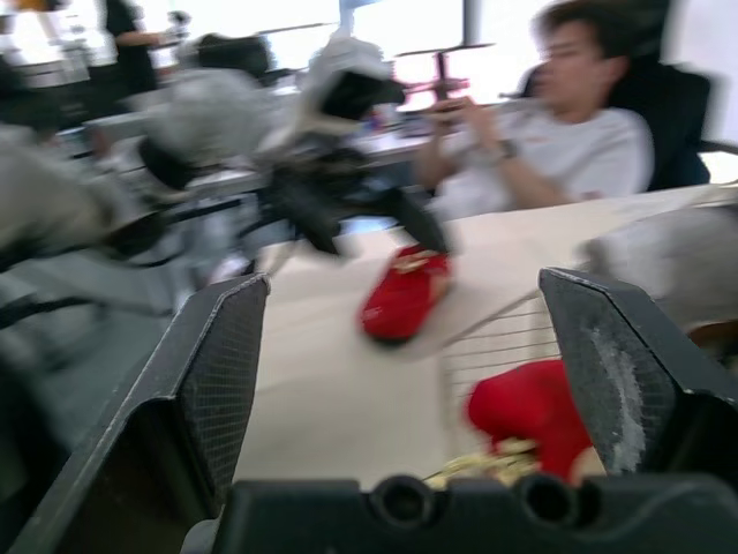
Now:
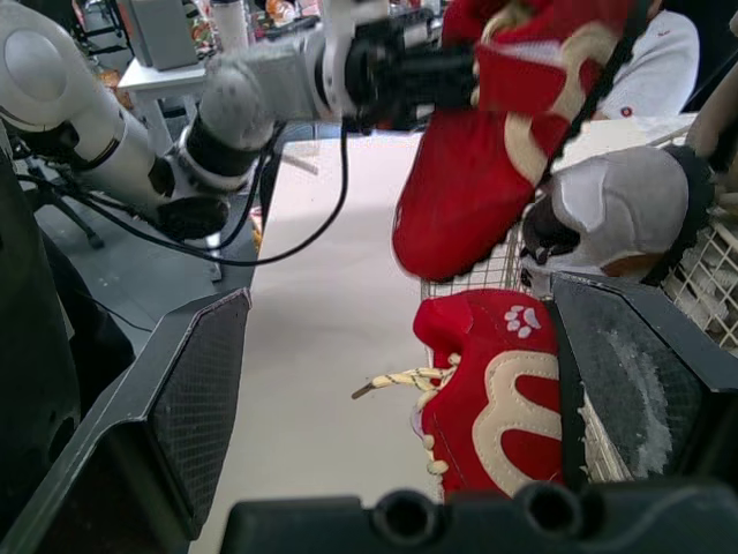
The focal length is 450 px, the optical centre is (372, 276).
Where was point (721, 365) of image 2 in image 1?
on the gripper
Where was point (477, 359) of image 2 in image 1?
hidden
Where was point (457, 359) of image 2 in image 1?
hidden
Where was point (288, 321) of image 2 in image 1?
[283, 448]
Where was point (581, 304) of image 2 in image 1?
on the gripper
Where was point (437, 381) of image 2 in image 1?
hidden
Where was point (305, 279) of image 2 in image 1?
[296, 396]
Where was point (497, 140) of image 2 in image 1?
moved
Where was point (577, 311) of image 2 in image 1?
on the gripper
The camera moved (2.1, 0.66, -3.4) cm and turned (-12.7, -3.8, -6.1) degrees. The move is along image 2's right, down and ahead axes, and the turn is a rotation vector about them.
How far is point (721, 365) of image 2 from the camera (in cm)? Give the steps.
In image 1: it moves with the camera, so can't triangulate
Estimated depth ~ 6.0 cm
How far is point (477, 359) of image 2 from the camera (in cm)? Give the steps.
In image 1: hidden, so can't triangulate
Estimated depth ~ 18.8 cm
